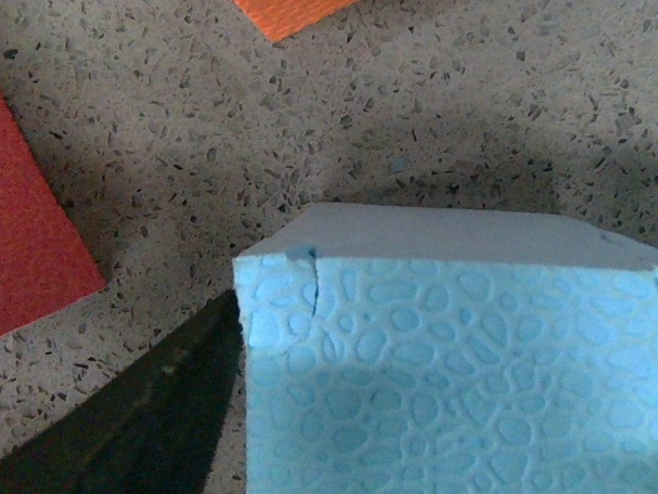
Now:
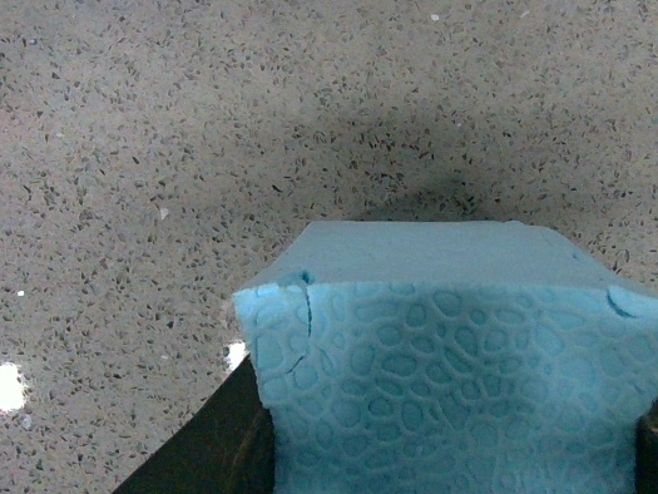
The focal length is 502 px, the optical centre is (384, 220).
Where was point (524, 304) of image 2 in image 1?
moved
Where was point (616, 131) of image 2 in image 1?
out of view
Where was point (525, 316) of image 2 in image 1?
moved
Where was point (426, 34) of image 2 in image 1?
out of view
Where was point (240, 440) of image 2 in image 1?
on the gripper
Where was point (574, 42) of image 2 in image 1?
out of view
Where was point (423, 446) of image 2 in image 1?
moved
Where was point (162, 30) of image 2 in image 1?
out of view
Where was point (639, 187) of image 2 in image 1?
out of view
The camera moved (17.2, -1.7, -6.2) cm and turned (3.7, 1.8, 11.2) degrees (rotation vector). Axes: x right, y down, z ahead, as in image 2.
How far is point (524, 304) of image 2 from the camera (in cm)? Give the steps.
In image 1: it moved, so can't triangulate
Depth ≈ 6.8 cm
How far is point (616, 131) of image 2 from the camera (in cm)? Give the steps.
In image 1: out of view, so can't triangulate
Depth ≈ 19.4 cm
